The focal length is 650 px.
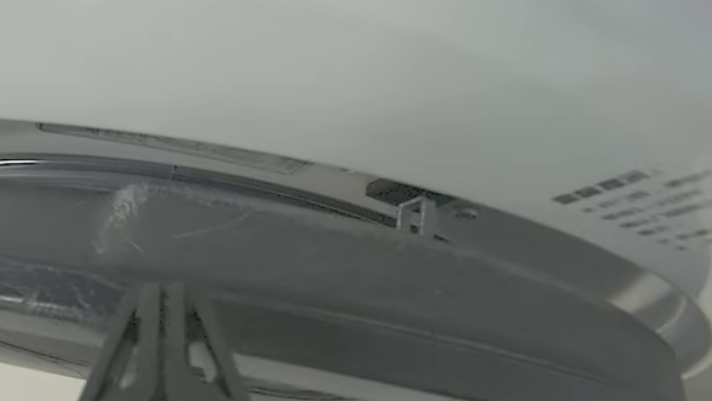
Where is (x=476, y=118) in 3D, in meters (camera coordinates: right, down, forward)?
(0.023, -0.017, 0.145)

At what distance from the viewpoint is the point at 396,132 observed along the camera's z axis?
0.151m

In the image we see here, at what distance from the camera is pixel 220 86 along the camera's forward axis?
0.136 meters

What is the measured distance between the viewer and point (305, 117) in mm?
148

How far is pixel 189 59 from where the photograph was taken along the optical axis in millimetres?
129

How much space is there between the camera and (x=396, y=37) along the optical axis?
4.80 inches

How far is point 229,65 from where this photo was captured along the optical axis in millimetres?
130

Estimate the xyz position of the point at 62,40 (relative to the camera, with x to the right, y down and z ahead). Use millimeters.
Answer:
(-59, -33, 123)

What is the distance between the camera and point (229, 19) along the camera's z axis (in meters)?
0.117

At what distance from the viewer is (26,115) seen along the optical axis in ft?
0.492

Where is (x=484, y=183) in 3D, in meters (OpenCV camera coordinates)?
(0.028, -0.004, 0.166)

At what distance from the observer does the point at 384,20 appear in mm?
118
